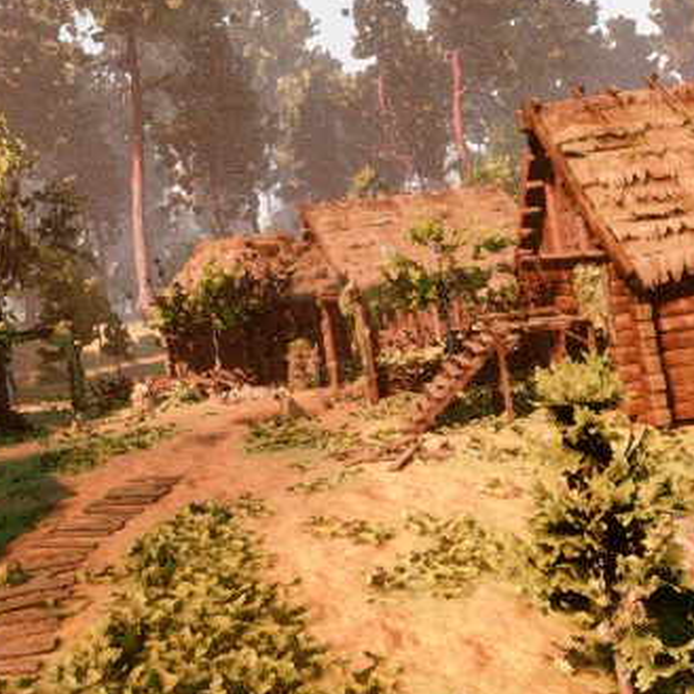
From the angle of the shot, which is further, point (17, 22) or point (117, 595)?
point (17, 22)

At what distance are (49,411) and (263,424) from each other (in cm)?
1379

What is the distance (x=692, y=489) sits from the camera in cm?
1351

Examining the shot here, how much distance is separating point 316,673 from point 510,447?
308 inches

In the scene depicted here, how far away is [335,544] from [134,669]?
4.02 m

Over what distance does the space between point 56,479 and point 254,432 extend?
506 cm

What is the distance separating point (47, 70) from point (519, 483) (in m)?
66.8

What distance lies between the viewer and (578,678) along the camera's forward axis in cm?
853

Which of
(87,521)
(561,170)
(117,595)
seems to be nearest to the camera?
(117,595)

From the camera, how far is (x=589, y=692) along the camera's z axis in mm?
8249

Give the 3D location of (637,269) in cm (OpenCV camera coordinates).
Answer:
(606, -174, 1489)

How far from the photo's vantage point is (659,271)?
14907mm

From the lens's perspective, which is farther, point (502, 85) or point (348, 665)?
point (502, 85)

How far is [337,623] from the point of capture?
955 centimetres

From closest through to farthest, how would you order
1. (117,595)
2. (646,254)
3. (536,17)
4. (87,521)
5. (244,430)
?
(117,595) → (87,521) → (646,254) → (244,430) → (536,17)

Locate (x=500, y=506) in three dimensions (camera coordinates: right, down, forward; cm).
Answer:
(268, 275, 1312)

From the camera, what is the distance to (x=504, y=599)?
10115 millimetres

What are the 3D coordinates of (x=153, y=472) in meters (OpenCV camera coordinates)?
(-4.67, 2.90, 16.36)

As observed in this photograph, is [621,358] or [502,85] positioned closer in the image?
[621,358]

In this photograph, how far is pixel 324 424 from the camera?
19530 millimetres

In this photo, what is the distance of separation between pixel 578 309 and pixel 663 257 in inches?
151

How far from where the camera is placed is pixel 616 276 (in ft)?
50.2

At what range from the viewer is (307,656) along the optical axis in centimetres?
889
